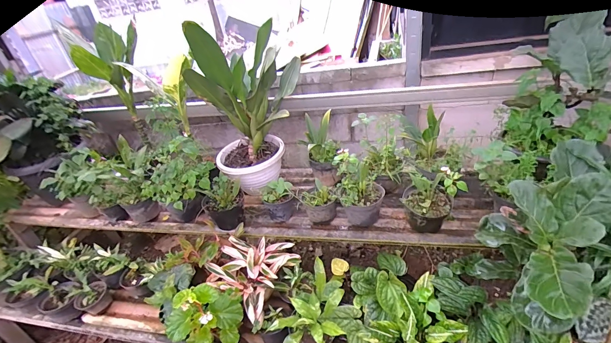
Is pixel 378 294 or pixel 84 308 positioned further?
pixel 84 308

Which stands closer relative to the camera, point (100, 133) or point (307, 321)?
point (307, 321)

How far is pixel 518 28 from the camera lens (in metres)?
1.495

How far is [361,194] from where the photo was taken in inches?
49.29

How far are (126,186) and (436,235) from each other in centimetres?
136.0

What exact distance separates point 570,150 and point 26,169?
2.448m

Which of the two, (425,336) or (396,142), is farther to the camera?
(396,142)

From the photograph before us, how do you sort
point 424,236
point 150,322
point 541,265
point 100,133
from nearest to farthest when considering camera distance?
1. point 541,265
2. point 424,236
3. point 150,322
4. point 100,133

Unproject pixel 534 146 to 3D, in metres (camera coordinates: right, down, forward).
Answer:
(0.855, -0.095, 1.158)

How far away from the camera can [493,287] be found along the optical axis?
1085mm

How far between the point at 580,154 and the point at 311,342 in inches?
39.86

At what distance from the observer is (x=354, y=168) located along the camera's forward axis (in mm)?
1224

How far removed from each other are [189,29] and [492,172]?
1.243m

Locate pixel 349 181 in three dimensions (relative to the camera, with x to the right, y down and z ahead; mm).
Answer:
(181, 41, 1267)

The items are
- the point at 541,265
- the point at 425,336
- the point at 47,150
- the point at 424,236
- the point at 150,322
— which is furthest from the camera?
the point at 47,150

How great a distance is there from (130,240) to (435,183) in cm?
234.7

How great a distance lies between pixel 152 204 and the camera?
4.847ft

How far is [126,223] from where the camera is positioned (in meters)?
1.552

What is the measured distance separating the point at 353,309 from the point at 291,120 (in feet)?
4.125

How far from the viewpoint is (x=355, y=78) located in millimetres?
1823

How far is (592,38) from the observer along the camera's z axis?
1.010 metres

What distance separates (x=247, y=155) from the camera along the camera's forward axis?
1536mm

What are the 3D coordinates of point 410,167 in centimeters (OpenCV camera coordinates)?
(44.7, -1.6, 131.8)
